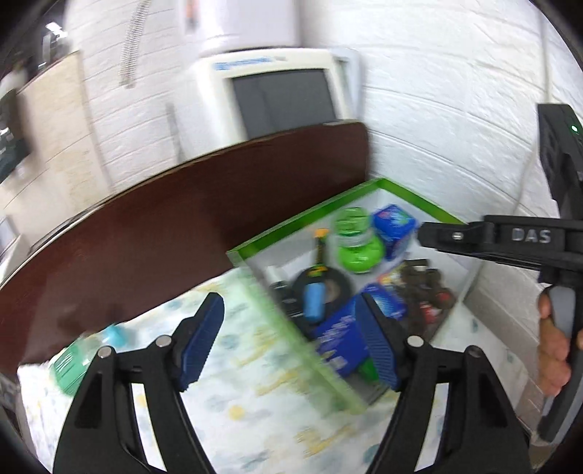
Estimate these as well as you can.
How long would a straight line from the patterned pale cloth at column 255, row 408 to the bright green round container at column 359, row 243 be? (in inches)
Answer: The distance separating the patterned pale cloth at column 255, row 408 and the bright green round container at column 359, row 243 is roughly 8 in.
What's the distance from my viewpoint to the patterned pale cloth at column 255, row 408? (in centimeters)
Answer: The depth of the patterned pale cloth at column 255, row 408 is 17 cm.
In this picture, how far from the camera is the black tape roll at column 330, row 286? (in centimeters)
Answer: The distance between the lens and the black tape roll at column 330, row 286 is 25 cm.
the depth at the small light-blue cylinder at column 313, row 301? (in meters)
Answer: The z-distance from the camera to the small light-blue cylinder at column 313, row 301 is 0.22 m.
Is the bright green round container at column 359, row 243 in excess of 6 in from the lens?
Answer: yes
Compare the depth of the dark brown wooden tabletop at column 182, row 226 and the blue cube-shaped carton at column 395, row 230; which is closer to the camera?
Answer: Of the dark brown wooden tabletop at column 182, row 226 and the blue cube-shaped carton at column 395, row 230, the lower depth value goes to the dark brown wooden tabletop.
